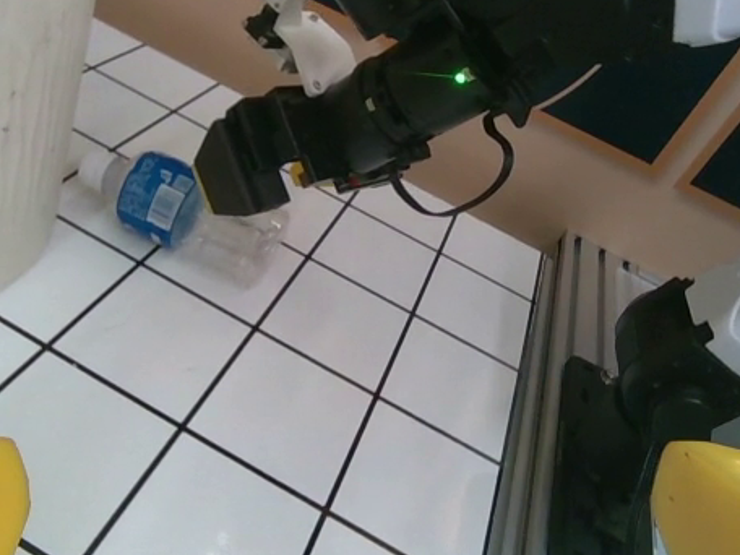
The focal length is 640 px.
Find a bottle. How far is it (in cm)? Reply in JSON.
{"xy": [151, 190], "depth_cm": 46.0}
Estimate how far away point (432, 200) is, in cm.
68.6
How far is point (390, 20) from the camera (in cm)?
30.7
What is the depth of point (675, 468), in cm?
9.0
